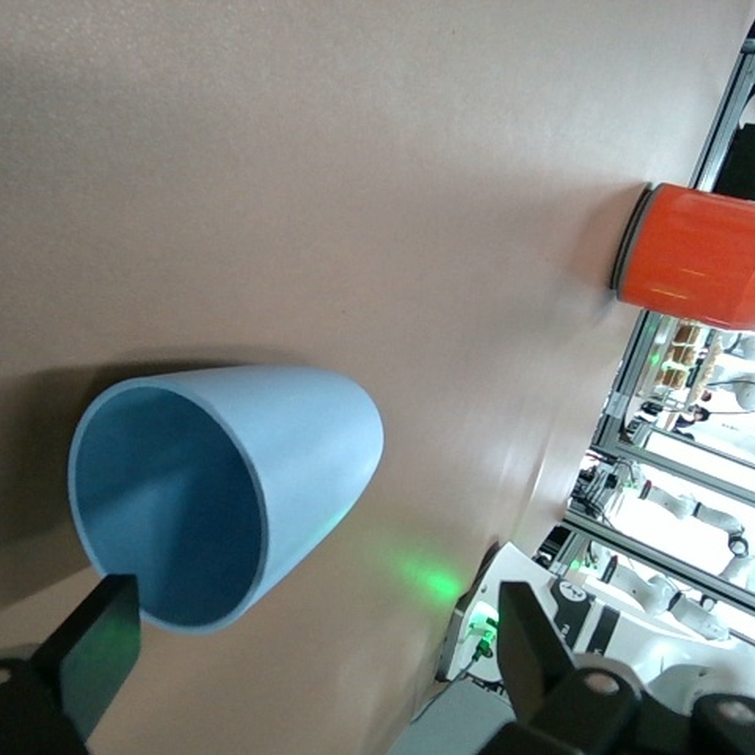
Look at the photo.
My fingers vs the light-blue cup: how far apart, left to right, in inches? Number only. Positive means right.
=> -1.8
Is the light-blue cup still farther away than 7 inches along the line the tool tip is pointing?
=> No
Looking through the gripper camera, what's the vertical distance between the gripper's aim line and the light-blue cup, in inches? Number only. Positive means up.
=> +0.8
